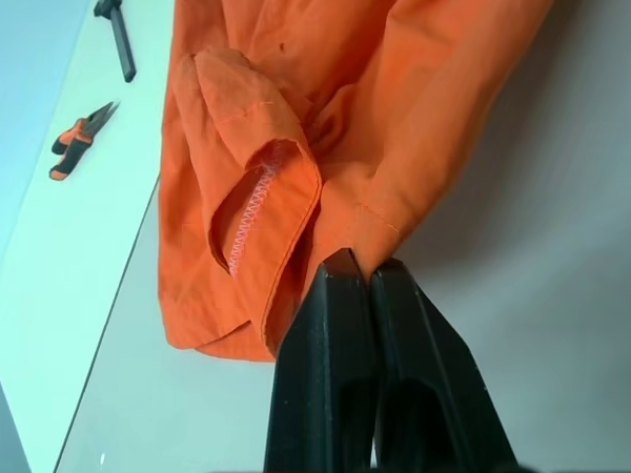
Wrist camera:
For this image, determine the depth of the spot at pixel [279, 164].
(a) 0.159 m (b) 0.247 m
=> (a) 0.159 m
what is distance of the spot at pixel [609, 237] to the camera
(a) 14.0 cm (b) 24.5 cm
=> (a) 14.0 cm
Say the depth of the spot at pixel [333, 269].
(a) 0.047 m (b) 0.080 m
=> (b) 0.080 m
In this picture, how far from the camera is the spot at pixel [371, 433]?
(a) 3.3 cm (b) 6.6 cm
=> (b) 6.6 cm
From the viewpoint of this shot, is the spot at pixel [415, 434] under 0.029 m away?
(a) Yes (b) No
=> (b) No
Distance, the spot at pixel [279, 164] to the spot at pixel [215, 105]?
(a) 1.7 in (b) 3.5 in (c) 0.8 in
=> (a) 1.7 in
